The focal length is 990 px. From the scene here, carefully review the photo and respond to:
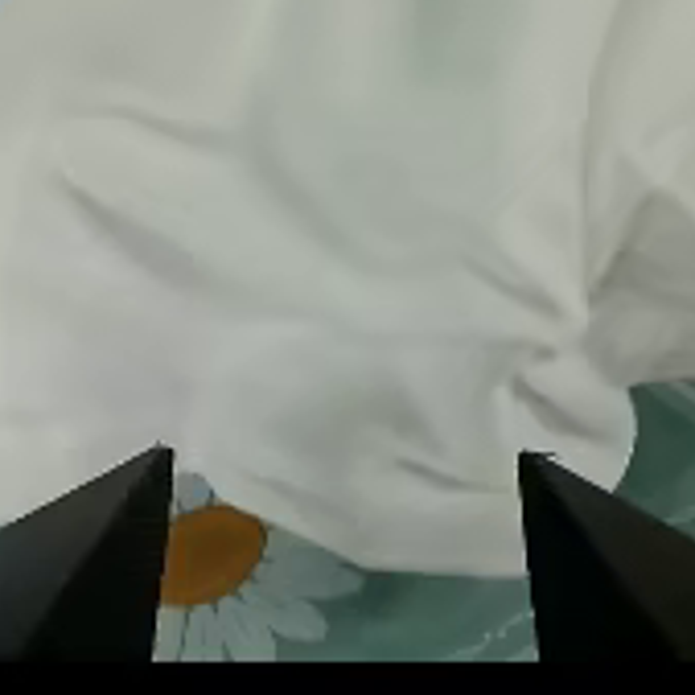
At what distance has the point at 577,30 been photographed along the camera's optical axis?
25.2cm

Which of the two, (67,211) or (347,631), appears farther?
(347,631)

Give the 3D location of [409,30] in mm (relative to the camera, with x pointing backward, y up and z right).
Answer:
(-233, 75, 15)

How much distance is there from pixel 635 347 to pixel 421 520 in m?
0.088

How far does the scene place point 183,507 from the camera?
271 mm

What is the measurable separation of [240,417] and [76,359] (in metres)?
0.049

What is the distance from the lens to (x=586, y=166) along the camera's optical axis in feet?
0.899

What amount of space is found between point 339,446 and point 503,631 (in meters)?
0.120

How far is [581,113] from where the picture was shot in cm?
26.5

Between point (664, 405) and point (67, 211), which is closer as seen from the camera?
point (67, 211)

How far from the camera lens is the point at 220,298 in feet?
0.803

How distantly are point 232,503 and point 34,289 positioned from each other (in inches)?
3.42

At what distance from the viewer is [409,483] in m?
0.306

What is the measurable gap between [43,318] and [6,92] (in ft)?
0.171

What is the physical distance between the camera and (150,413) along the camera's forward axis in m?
0.251

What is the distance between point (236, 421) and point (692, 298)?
0.509 ft

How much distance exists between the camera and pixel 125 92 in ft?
0.696

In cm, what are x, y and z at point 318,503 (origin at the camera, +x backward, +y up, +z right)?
(-29.2, -4.6, -0.8)

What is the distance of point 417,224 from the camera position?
0.259m

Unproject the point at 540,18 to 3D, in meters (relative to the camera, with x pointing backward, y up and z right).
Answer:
(-0.246, 0.083, 0.049)
